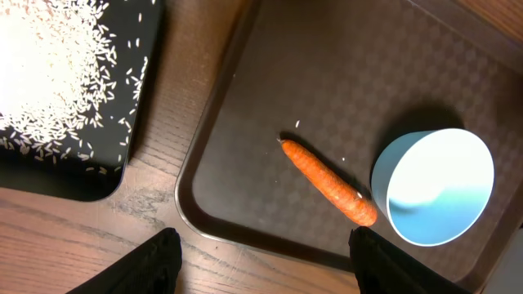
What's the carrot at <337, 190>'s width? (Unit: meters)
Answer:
Around 0.022 meters across.
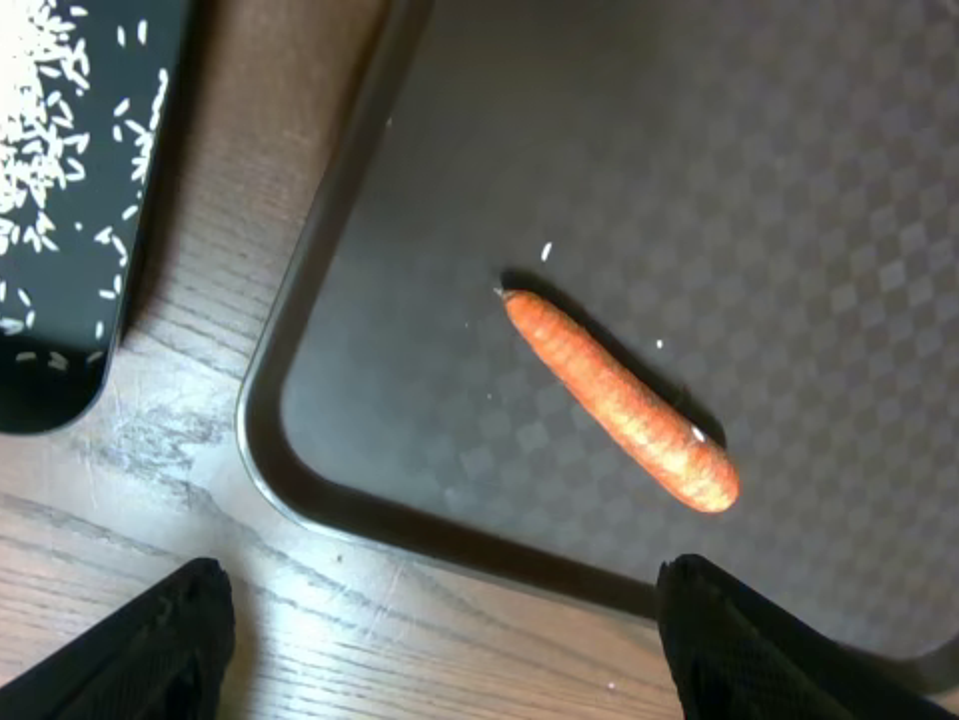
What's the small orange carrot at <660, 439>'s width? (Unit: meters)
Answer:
Around 0.022 meters across.
